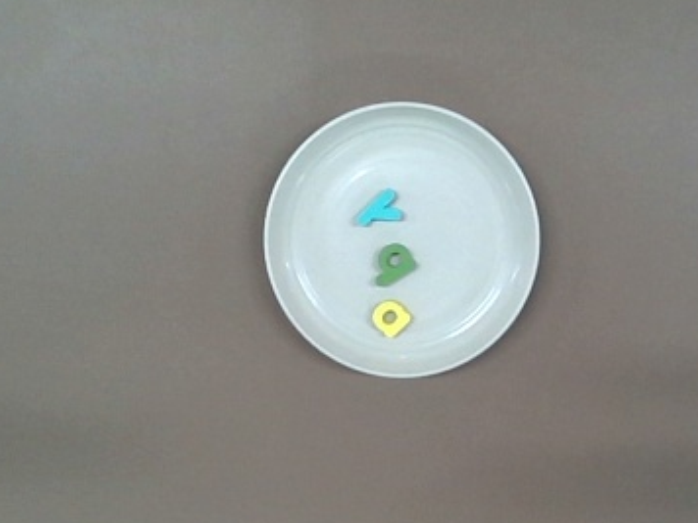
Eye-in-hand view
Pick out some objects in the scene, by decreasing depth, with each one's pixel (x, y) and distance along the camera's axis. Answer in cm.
- yellow letter: [391, 318]; 57.7 cm
- white plate: [432, 181]; 55.5 cm

